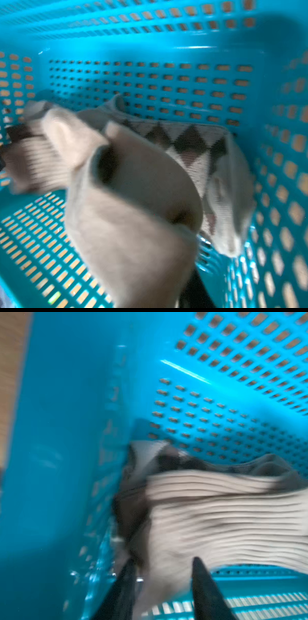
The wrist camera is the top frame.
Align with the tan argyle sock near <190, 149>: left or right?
For alignment with the tan argyle sock near <190, 149>, the direction of travel is right.
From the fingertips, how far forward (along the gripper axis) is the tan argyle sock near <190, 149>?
The tan argyle sock near <190, 149> lies ahead of the gripper tips, along the gripper axis, by 6.7 cm.
